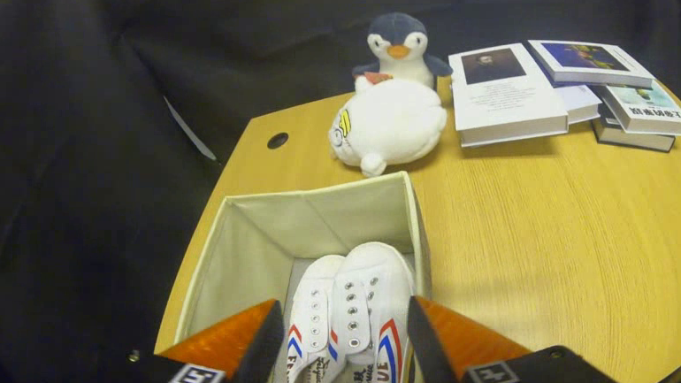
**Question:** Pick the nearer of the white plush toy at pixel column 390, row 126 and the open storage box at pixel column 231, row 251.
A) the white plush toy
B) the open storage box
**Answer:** B

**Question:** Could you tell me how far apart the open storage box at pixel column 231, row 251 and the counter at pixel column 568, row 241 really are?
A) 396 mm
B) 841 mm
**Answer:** A

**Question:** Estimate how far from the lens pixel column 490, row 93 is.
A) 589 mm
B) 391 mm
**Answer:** B

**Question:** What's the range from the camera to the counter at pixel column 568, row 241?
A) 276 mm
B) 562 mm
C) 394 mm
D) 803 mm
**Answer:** A

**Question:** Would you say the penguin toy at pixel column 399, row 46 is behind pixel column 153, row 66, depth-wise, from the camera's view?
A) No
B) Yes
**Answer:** A

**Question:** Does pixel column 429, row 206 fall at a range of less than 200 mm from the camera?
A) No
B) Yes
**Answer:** A

